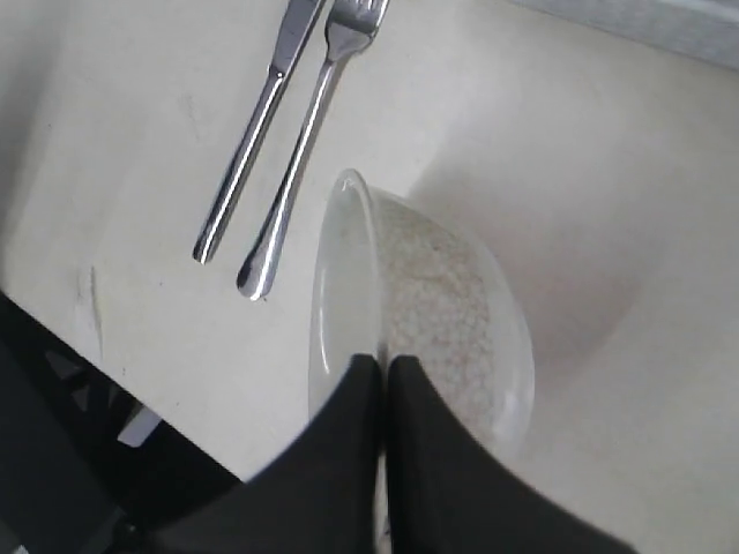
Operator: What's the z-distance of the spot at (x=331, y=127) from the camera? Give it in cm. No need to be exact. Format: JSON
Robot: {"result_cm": 29}
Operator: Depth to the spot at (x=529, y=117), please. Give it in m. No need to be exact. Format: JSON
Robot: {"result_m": 0.26}
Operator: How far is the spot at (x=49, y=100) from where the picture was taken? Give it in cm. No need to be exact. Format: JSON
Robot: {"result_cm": 34}
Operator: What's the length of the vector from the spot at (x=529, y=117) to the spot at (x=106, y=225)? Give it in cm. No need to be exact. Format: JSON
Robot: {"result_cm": 25}
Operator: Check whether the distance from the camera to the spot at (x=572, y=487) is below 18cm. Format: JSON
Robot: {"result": false}
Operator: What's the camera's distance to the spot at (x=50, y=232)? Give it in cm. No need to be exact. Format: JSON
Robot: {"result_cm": 36}
